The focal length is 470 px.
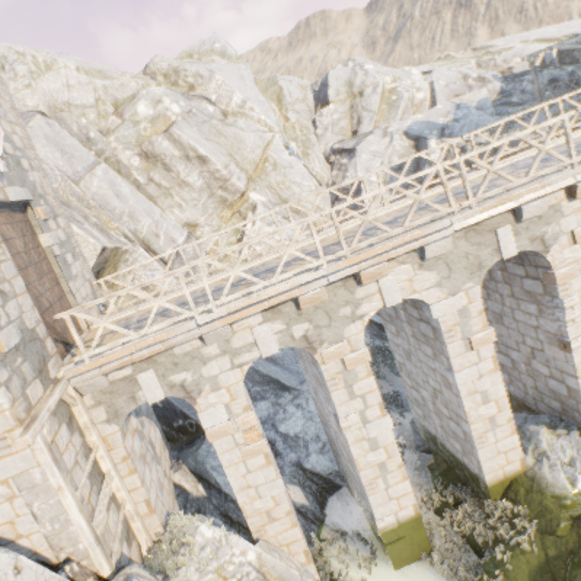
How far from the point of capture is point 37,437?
737 centimetres

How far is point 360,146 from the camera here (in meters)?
29.0

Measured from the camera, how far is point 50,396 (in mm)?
8515

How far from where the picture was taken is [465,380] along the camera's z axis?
11.9 meters

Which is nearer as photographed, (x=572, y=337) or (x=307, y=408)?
(x=572, y=337)

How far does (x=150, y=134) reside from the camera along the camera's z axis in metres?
24.9

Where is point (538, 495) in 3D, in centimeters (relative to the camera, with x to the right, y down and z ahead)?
(591, 498, 1219)

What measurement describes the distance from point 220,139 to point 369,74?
1224 cm

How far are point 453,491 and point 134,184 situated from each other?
19381mm

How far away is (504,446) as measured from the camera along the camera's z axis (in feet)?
41.3

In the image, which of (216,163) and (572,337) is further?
(216,163)

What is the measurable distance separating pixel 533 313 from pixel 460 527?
237 inches

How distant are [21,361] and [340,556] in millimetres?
10051

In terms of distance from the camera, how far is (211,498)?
13.5 m

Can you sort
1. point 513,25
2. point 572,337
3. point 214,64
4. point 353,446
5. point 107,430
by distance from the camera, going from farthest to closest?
point 513,25
point 214,64
point 572,337
point 353,446
point 107,430

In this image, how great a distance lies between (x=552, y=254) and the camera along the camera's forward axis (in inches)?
465

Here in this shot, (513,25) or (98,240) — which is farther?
(513,25)

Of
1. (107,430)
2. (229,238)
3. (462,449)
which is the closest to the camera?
(107,430)

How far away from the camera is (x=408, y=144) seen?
28.8 meters

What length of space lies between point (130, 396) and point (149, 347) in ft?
4.30

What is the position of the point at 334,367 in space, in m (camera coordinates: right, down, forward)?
(0.95, 1.79, 11.11)

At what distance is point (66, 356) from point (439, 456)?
11564 millimetres

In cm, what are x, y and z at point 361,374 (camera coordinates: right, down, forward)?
(161, 198, 1131)
